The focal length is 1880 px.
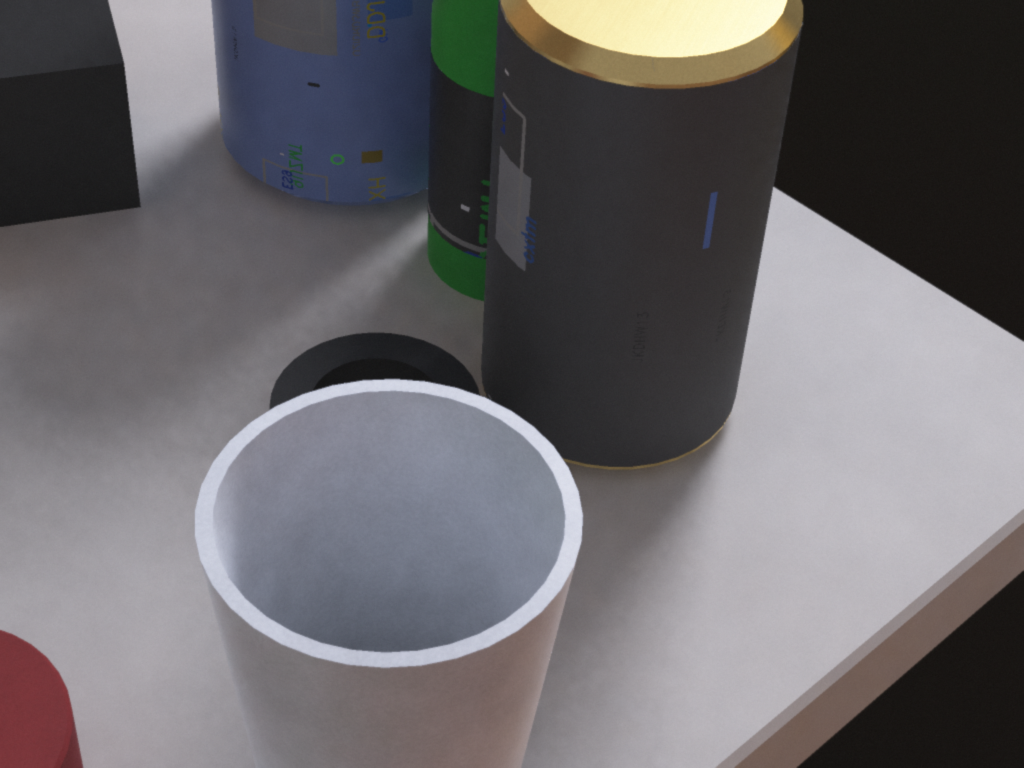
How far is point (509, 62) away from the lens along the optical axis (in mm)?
405

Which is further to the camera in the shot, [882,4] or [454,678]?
[882,4]

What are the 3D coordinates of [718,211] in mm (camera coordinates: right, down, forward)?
(45, -38, 413)

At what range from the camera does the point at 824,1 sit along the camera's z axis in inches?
34.18

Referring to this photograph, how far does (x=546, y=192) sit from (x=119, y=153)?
0.523 feet

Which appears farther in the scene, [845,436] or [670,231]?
[845,436]

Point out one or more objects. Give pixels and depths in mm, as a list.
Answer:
- can [630,215]: 409 mm

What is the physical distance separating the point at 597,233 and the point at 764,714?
0.370 ft

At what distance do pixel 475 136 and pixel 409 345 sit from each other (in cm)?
5.6

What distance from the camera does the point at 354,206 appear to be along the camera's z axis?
21.26 inches

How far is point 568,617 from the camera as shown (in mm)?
434

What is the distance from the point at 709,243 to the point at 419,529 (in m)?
0.101

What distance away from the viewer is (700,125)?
39.4 cm

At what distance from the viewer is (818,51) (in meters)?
0.885

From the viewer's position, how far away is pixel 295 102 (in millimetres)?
511

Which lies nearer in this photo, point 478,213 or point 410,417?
point 410,417

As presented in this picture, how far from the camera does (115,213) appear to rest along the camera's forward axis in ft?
1.748

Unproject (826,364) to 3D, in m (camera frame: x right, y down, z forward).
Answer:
(0.084, -0.005, 0.501)
